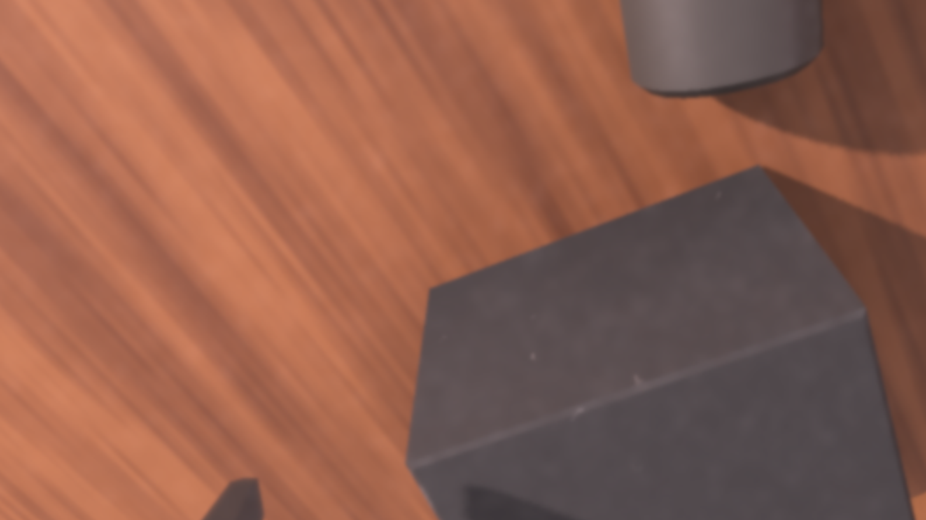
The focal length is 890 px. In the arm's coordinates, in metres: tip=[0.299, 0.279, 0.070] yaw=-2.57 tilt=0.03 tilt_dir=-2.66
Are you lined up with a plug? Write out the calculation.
Plug: pixel (718, 0)
Where the gripper would land: (592, 424)
Gap right in the picture ~ 0.017 m
Gap up in the picture ~ 0.051 m
Picture right, in the arm's axes = (cos(yaw), sin(yaw)) = (cos(-2.57), sin(-2.57)) = (-0.841, -0.541)
Picture up, in the arm's axes = (-sin(yaw), cos(yaw)) = (0.541, -0.841)
Move = gap right * picture right + gap up * picture up = 0.017 * (-0.841, -0.541) + 0.051 * (0.541, -0.841) = (0.013, -0.052) m
New position = tip + move = (0.299, 0.279) + (0.013, -0.052) = (0.312, 0.227) m
Distance to move = sqrt(0.013**2 + (-0.052)**2) = 0.054 m
Lined up (within 0.02 m)? 0.054 >= 0.02, so no
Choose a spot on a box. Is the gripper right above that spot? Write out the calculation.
Box: pixel (659, 428)
Where the gripper would land: (592, 424)
Gap right in the picture ~ 0.009 m
Gap up in the picture ~ 0.000 m
Picture right, in the arm's axes = (cos(yaw), sin(yaw)) = (cos(-2.57), sin(-2.57)) = (-0.841, -0.541)
Picture up, in the arm's axes = (-sin(yaw), cos(yaw)) = (0.541, -0.841)
Move = gap right * picture right + gap up * picture up = 0.009 * (-0.841, -0.541) + 0.000 * (0.541, -0.841) = (-0.008, -0.005) m
New position = tip + move = (0.299, 0.279) + (-0.008, -0.005) = (0.291, 0.274) m
Distance to move = sqrt((-0.008)**2 + (-0.005)**2) = 0.009 m
Lined up (within 0.02 m)? 0.009 < 0.02, so yes
